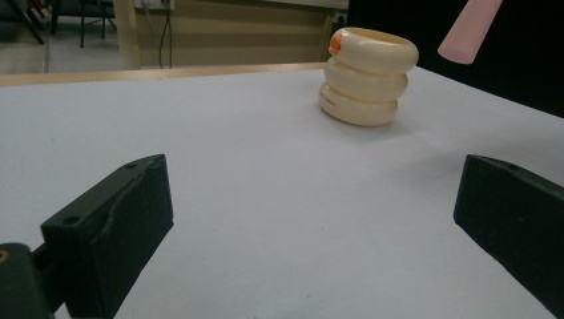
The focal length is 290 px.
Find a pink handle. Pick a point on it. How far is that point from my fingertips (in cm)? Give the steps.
Where the fingertips would meet: pixel (307, 164), depth: about 11.2 cm
Pink handle: pixel (459, 48), depth: about 25.1 cm
Forward = object depth - fingertip depth = 25.1 - 11.2 = 13.9 cm
Right of the fingertips: about 14.6 cm
Down from the fingertips: about -10.0 cm
Distance = sqrt(forward^2 + right^2 + down^2) = sqrt(13.9^2 + 14.6^2 + (-10.0)^2) = 22.5 cm
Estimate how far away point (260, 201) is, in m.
0.219
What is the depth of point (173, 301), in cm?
14.7
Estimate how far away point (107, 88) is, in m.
0.344
